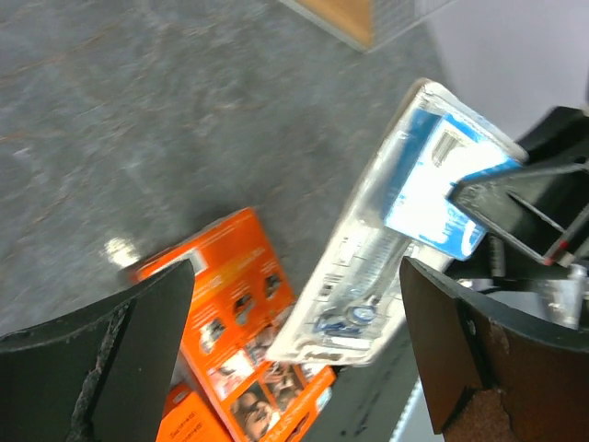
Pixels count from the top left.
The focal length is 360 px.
[request] Tell me if the spot at pixel [560, 38] is farther away than the spot at pixel [358, 41].
[reply] Yes.
[request] Tell me if the spot at pixel [137, 414] is farther away than the spot at pixel [166, 91].
[reply] No.
[request] Tell me if the spot at pixel [216, 247] is farther away than the spot at pixel [140, 424].
[reply] Yes.
